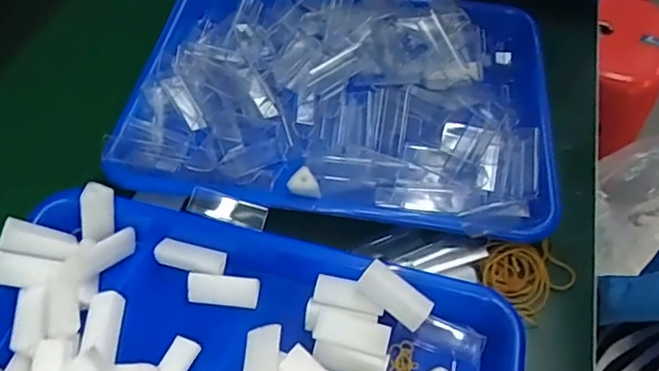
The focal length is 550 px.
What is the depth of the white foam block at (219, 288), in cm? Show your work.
Edge pixels: (187, 287), (258, 294)
Real size ≈ 4.8 cm
Apparent size = √((258 - 187)² + (294 - 287)²) = 71 px
Distance = focal length · real size / apparent size = 550 · 4.8 / 71 = 37.2 cm
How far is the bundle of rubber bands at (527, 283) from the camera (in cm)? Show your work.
Edge pixels: (488, 246), (547, 301)
Real size ≈ 5.5 cm
Apparent size = √((547 - 488)² + (301 - 246)²) = 81 px
Distance = focal length · real size / apparent size = 550 · 5.5 / 81 = 37.3 cm
